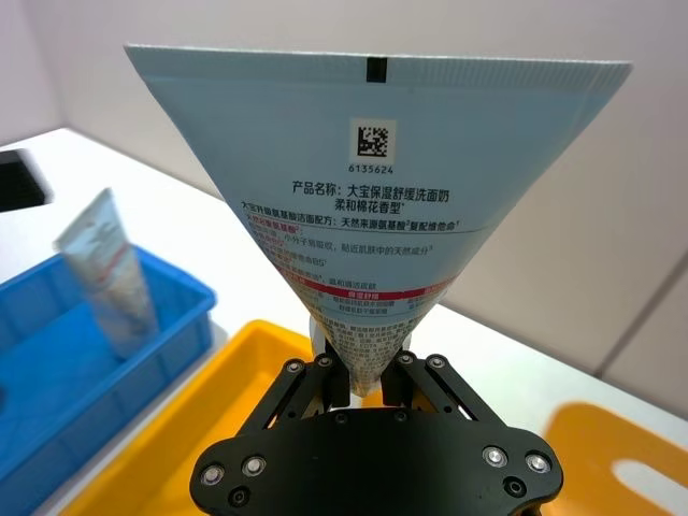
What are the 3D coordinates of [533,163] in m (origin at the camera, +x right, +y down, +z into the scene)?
(0.036, -0.018, 0.081)

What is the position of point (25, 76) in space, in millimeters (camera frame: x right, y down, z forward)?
(-530, -299, 693)

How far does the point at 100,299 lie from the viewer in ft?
1.16

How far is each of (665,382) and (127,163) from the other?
79.4cm

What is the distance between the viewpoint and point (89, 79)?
66.0cm

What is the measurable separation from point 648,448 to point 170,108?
0.36 meters

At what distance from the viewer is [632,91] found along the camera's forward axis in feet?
1.01

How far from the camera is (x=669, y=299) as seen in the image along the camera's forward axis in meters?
0.38

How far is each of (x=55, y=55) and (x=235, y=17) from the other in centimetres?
41.9

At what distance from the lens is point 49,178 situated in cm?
65.8

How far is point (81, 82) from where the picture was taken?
2.222ft

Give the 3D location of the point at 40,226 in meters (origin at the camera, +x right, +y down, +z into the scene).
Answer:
(-0.420, -0.043, 0.576)

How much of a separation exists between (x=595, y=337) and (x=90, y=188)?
71.0 cm

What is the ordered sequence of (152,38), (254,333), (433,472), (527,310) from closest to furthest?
(433,472) → (254,333) → (527,310) → (152,38)

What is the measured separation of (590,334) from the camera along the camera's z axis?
44.2 centimetres

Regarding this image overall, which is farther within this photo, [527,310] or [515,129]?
[527,310]

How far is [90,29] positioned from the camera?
1.937 feet

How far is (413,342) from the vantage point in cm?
46.8

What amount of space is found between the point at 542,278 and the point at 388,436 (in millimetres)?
379

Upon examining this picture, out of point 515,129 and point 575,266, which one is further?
point 575,266

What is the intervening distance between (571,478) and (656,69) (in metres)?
0.32

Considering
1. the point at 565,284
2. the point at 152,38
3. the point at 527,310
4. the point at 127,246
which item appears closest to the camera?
the point at 127,246

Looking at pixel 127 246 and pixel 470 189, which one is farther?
pixel 127 246
